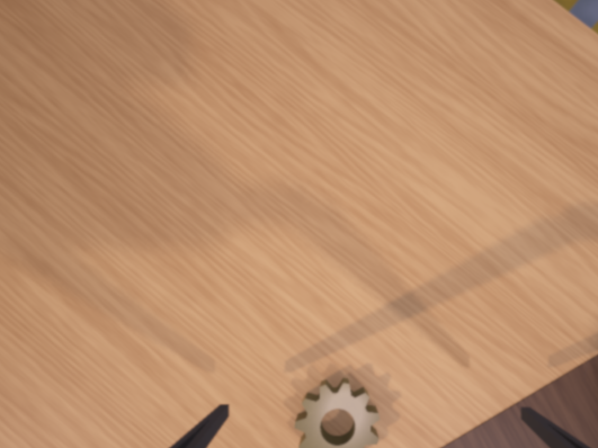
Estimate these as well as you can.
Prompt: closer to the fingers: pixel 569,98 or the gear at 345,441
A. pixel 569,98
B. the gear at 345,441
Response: B.

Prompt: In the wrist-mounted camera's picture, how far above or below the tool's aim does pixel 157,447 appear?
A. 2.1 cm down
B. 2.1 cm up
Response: A.

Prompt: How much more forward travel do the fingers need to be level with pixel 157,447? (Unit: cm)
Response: 1.4 cm

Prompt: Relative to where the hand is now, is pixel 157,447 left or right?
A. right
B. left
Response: B.

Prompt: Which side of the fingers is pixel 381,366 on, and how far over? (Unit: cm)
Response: 0.4 cm to the right

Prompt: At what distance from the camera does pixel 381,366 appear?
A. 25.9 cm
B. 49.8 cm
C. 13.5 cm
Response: C.

